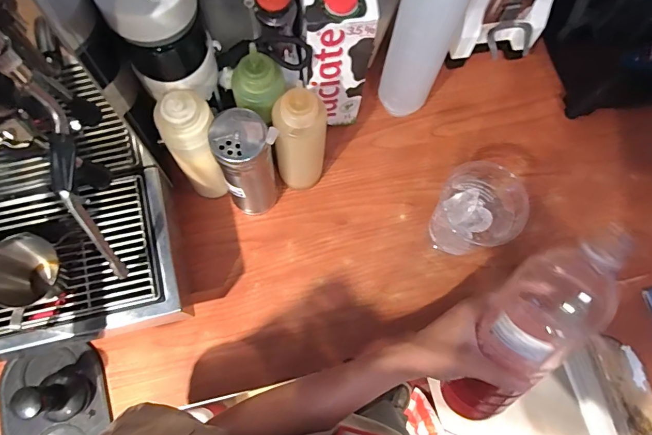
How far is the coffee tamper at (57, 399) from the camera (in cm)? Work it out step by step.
Opposite edges: (14, 416), (91, 380)
Physical span: about 9.6 cm
Apparent span = sqrt((91 - 14)^2 + (416 - 380)^2) = 85 px
Focal length: about 400 px
Depth = focal length * physical span / apparent span = 400 * 9.6 / 85 = 45.2 cm
